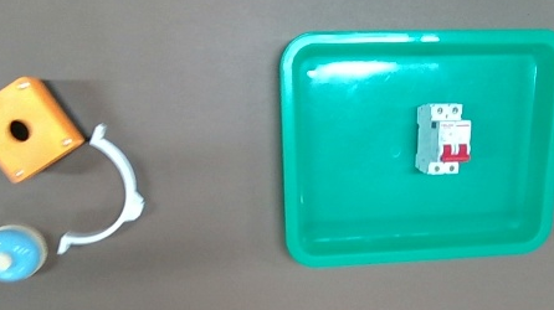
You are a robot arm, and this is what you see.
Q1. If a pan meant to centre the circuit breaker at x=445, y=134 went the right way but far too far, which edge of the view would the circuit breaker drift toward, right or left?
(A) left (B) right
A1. A

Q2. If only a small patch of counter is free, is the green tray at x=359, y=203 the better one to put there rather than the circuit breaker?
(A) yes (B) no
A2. B

